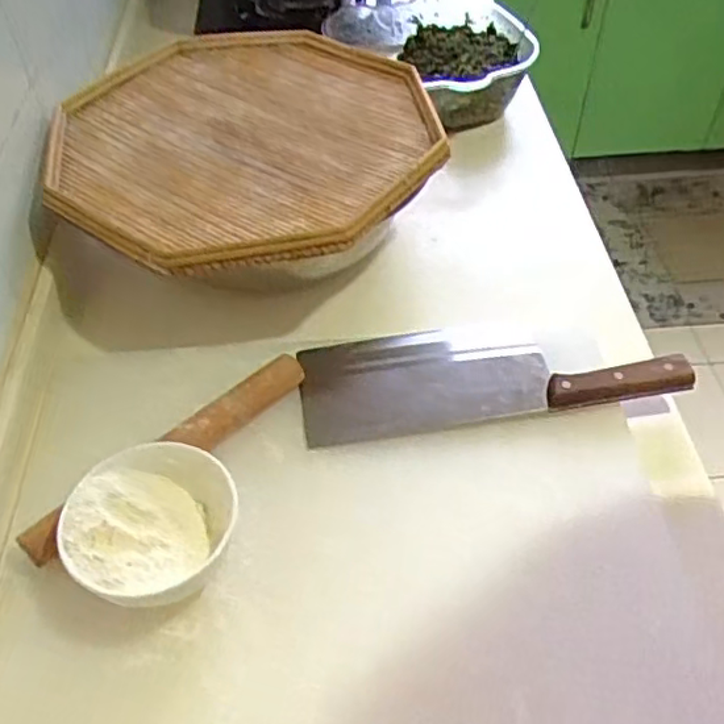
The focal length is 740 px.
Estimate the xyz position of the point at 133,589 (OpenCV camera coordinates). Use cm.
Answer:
(-14.0, 13.9, 45.4)

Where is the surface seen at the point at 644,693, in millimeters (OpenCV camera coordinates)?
(175, 205, 459)

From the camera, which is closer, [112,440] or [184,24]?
[112,440]

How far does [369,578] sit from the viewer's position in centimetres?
52.1

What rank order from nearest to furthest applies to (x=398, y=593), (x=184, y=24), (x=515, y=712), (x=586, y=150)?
(x=515, y=712) → (x=398, y=593) → (x=184, y=24) → (x=586, y=150)

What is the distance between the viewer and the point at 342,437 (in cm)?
59.3

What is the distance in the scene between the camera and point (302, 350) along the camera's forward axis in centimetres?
65.5

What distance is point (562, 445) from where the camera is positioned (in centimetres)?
58.0

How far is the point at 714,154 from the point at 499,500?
1.83 m

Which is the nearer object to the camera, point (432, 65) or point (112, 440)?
point (112, 440)

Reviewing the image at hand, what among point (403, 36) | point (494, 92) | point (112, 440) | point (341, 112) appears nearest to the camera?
point (112, 440)

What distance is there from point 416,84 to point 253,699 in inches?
23.36

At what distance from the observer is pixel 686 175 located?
6.669 feet

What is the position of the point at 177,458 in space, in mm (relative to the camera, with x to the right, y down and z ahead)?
(-131, 68, 524)

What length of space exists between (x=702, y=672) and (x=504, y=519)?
15.4 cm

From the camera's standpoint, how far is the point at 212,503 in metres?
0.53

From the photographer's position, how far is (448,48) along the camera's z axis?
3.199 ft

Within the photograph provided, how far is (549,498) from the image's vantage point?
0.55 metres

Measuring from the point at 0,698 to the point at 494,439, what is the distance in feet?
1.25

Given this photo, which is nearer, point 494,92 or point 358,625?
point 358,625

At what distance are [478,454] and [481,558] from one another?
8.3cm

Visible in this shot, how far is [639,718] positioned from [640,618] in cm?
6.4

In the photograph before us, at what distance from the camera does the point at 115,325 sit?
0.81 meters
